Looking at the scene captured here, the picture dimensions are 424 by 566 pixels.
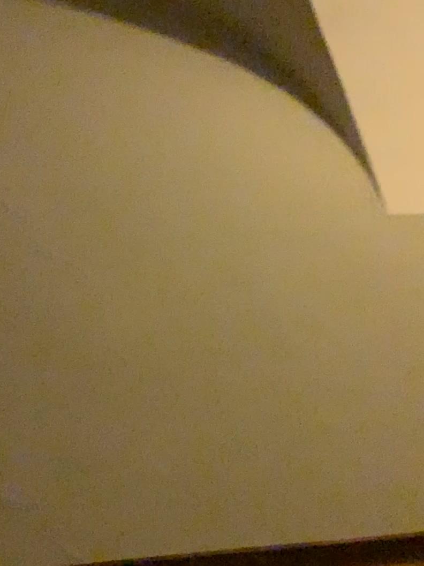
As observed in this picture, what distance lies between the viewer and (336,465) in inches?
96.0

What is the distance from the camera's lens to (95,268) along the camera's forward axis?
2619 mm

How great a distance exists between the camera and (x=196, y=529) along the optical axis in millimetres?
2266

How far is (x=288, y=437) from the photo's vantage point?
2454 millimetres

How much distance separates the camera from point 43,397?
2357mm

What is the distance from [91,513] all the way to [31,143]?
4.11 feet

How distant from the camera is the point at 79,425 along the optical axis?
2337 millimetres

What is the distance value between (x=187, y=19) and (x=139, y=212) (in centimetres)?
97

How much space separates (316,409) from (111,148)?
111 cm

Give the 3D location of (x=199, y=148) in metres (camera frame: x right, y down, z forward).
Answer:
(-0.04, -0.47, 2.98)

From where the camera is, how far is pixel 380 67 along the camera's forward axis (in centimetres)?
318

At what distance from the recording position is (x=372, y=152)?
3.10 metres

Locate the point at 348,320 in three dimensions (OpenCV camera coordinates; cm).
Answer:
(43, 12, 272)

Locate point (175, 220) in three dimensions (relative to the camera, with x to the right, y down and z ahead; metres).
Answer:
(-0.12, -0.20, 2.79)

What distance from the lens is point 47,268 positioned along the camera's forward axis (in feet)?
8.46
